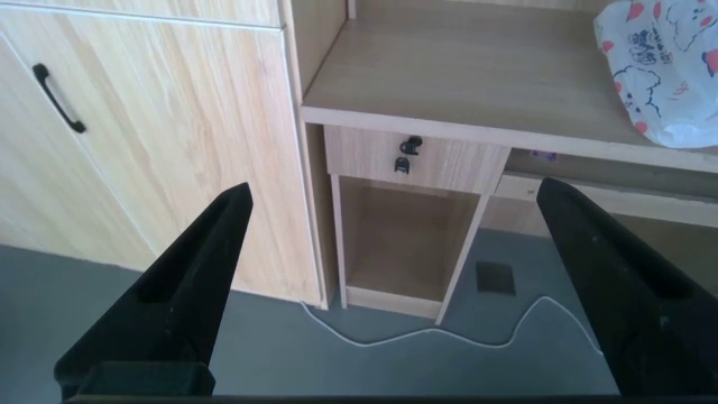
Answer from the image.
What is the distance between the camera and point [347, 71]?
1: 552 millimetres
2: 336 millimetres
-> 1
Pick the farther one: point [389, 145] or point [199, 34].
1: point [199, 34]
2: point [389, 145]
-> 2
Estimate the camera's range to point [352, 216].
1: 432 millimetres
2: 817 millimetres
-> 2
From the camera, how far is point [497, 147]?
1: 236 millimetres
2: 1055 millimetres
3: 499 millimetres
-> 3
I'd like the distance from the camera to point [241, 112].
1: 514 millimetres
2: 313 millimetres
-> 1
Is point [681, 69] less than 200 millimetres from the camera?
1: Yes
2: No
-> 2
